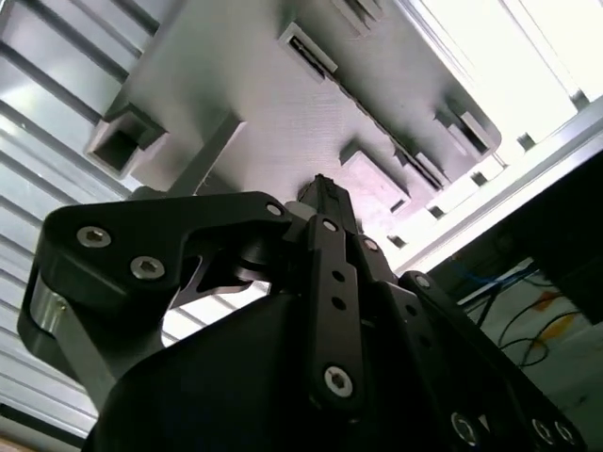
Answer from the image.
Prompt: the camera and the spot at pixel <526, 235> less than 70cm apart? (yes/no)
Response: no

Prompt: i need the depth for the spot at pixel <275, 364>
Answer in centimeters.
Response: The spot at pixel <275, 364> sits about 7.2cm away.

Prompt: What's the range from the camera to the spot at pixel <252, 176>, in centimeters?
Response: About 27.7cm from the camera.

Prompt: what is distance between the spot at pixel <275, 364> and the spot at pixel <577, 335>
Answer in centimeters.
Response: The distance is about 167.4cm.

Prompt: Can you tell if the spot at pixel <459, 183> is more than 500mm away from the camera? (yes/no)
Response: no

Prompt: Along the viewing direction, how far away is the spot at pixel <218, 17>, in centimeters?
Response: It's about 22.4cm away.

